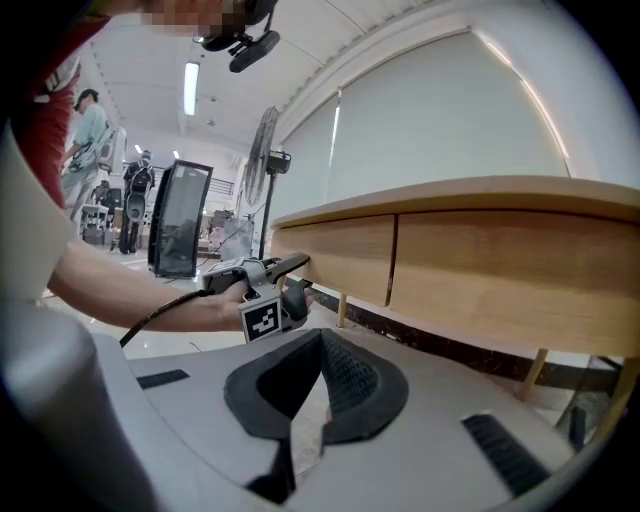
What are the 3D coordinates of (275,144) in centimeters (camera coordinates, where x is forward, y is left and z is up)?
(280.5, 100.8, 235.1)

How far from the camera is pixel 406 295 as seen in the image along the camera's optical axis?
0.153 metres

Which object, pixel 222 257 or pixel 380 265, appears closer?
pixel 380 265

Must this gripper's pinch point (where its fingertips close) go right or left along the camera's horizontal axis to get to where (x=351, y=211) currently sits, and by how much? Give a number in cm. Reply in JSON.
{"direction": "right", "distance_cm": 4.7}

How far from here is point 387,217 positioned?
0.583ft

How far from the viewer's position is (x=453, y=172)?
61.4 centimetres

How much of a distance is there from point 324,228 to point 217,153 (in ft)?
23.893

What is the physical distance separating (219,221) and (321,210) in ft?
13.019

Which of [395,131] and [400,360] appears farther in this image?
[395,131]

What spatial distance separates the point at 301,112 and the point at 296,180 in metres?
1.300

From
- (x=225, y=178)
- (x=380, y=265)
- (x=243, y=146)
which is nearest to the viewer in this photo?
(x=380, y=265)

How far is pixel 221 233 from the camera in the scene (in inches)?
112.34

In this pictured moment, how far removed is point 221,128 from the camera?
8.117 ft

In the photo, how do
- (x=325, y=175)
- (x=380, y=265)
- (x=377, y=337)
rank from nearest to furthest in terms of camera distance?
(x=380, y=265) < (x=377, y=337) < (x=325, y=175)

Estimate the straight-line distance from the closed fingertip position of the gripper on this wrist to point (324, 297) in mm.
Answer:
962

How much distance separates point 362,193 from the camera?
110.0cm

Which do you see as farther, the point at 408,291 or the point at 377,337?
the point at 377,337

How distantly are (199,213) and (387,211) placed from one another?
1551 millimetres

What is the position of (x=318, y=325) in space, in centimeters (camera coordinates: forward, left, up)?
(73.9, 1.7, -37.9)

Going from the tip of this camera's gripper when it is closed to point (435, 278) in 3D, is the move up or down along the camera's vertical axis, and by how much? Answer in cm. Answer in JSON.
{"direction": "up", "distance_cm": 2.7}

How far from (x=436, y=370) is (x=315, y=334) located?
0.615 m

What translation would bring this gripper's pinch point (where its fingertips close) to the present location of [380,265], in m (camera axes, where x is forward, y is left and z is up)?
(0.076, -0.081, 0.037)

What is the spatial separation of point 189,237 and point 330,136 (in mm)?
1795

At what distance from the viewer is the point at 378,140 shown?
1.000m

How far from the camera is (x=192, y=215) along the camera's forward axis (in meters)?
1.097

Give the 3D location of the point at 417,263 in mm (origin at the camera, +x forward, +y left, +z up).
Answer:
(147, -103, -12)

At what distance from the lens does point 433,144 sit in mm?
687
